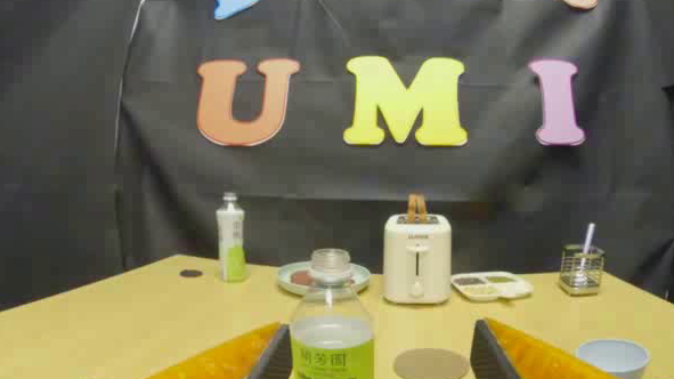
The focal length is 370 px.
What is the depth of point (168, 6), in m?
0.919
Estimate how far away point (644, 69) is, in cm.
95.4
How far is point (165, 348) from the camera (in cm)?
35.7
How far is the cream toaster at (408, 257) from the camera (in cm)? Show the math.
Real span ≈ 11.9 cm
Endpoints: (384, 257), (451, 257)
Span in pixels = 451 − 384 = 67 px
Distance from the camera = focal length × real span ÷ span in pixels = 370 × 11.9 ÷ 67 = 65.7 cm
